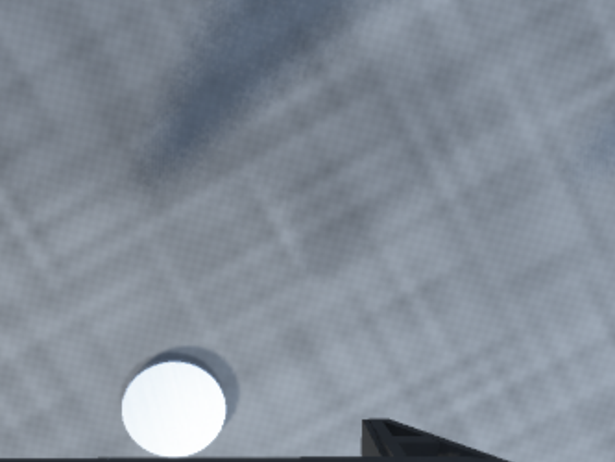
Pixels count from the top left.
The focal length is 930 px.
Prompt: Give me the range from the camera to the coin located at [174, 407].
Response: Approx. 198mm.

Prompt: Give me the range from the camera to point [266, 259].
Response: Approx. 195mm.

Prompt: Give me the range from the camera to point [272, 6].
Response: Approx. 181mm.

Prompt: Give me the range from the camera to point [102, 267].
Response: Approx. 189mm.

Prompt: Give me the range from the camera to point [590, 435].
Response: Approx. 218mm.

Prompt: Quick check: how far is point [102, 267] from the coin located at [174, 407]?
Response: Approx. 34mm.

